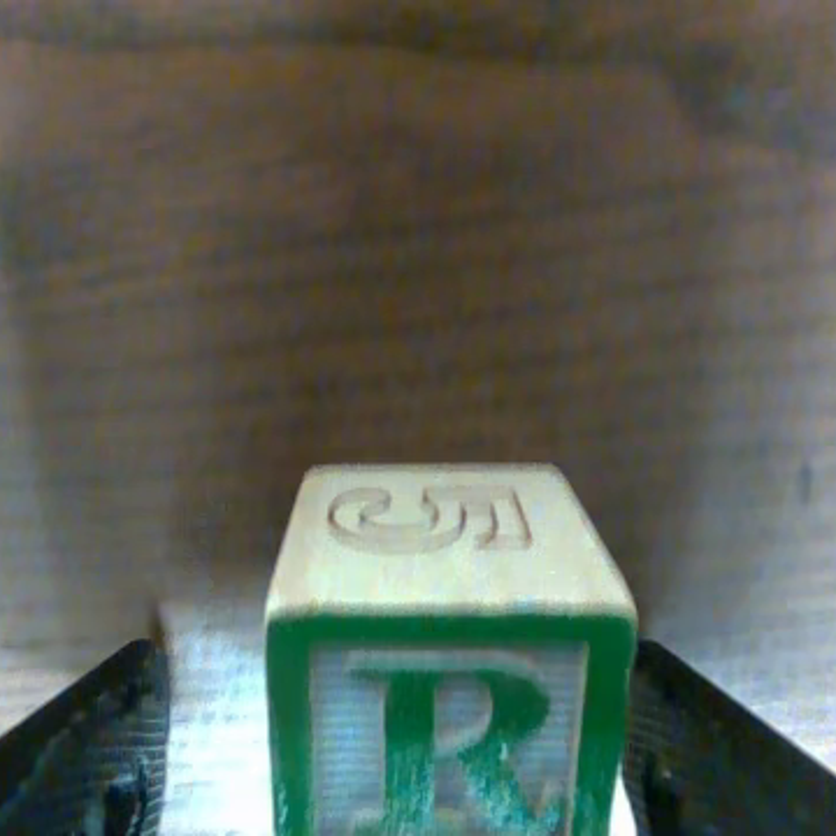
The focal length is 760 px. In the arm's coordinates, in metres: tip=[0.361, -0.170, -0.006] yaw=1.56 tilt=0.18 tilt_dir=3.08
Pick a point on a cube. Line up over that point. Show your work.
Cube: pixel (453, 611)
Where the gripper would land: (376, 679)
Offset right in the picture ≈ 0.006 m
Offset up in the picture ≈ 0.027 m
Picture right, in the arm's axes = (cos(yaw), sin(yaw)) = (cos(1.56), sin(1.56)) = (0.011, 1.000)
Picture up, in the arm's axes = (-sin(yaw), cos(yaw)) = (-1.000, 0.011)
Move = offset right × picture right + offset up × picture up = 0.006 × (0.011, 1.000) + 0.027 × (-1.000, 0.011) = (-0.027, 0.006) m
New position = tip + move = (0.361, -0.170) + (-0.027, 0.006) = (0.334, -0.164) m
Length of the move = √((-0.027)² + 0.006²) = 0.028 m
Lined up already (within 0.02 m)? 0.028 ≥ 0.02, so no
